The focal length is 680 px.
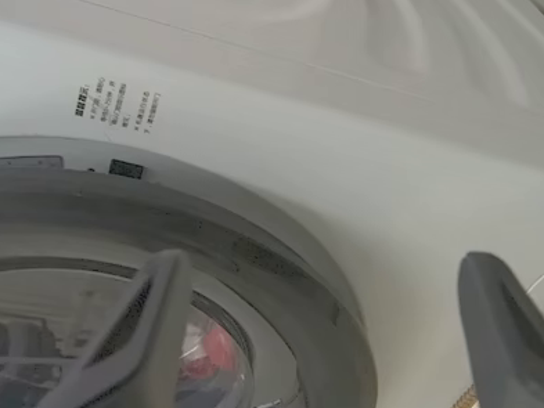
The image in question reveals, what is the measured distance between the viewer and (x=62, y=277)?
1.586 ft

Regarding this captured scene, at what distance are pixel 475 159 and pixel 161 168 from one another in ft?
0.689

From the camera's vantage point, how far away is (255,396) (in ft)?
2.021

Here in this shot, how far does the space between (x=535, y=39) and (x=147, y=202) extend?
1.672 ft

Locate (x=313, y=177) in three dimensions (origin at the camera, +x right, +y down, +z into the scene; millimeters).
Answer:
(27, -17, 453)

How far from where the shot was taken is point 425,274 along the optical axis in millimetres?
521

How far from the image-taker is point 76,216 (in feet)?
1.334

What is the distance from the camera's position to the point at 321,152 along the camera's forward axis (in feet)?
1.449

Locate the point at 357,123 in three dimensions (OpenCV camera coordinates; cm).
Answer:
(5.4, -5.1, 43.1)

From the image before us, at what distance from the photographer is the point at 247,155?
17.28 inches

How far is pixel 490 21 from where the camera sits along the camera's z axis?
715 millimetres

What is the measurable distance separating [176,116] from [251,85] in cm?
4.9

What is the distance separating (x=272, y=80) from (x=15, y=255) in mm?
202

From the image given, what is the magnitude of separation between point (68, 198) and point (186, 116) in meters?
0.084

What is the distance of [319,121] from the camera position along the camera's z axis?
1.400ft

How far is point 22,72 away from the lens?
1.294 ft

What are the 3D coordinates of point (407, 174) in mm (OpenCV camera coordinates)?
(92, -19, 459)
